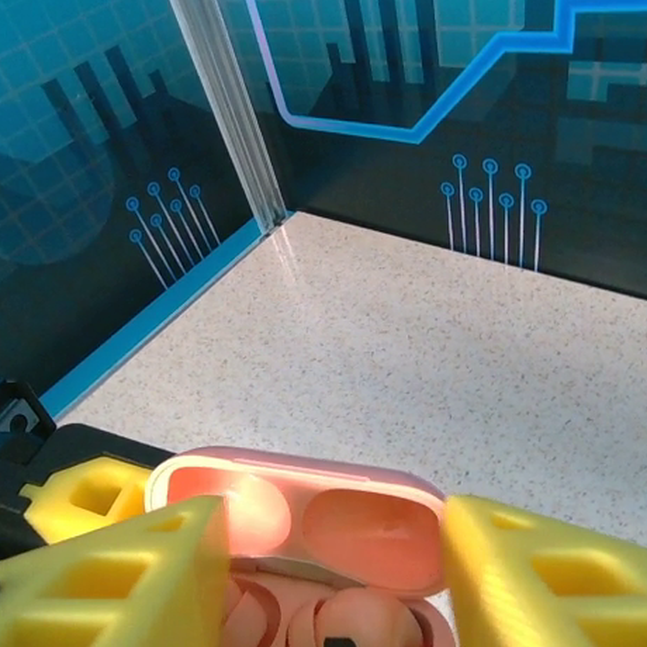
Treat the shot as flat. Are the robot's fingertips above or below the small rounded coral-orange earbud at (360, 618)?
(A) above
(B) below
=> A
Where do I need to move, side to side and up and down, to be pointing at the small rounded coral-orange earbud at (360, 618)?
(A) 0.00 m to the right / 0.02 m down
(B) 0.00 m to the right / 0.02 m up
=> A
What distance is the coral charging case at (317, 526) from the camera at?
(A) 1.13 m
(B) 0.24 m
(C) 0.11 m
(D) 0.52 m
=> C
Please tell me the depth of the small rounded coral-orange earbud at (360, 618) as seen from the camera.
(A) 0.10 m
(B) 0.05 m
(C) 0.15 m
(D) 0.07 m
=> A
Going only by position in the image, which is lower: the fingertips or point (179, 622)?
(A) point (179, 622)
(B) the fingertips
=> A
